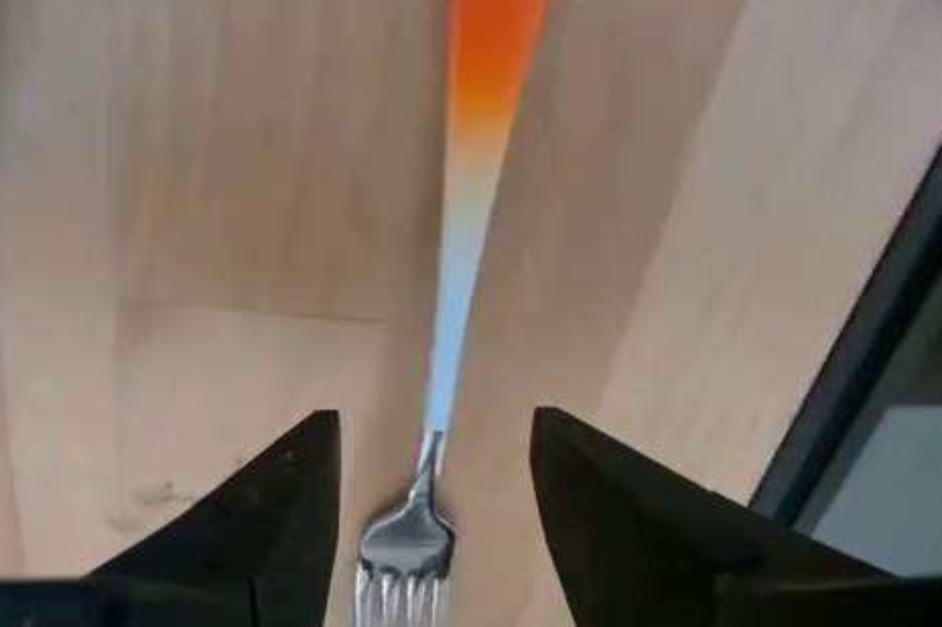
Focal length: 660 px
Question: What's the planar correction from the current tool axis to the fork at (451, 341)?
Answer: 5 mm to the right, 7 mm up

